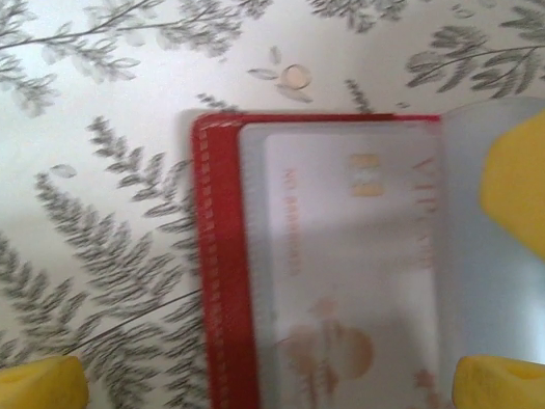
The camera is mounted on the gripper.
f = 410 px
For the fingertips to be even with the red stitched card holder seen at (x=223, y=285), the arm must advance 0.6 inches.
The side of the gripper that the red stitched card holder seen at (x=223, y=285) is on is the left.
